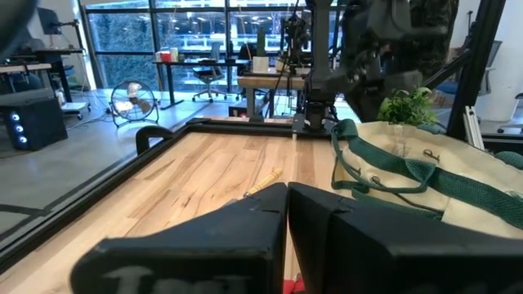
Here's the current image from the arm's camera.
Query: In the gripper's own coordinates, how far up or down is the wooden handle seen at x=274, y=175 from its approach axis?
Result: 174 millimetres down.
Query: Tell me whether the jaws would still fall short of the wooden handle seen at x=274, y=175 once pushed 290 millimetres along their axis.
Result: Yep.
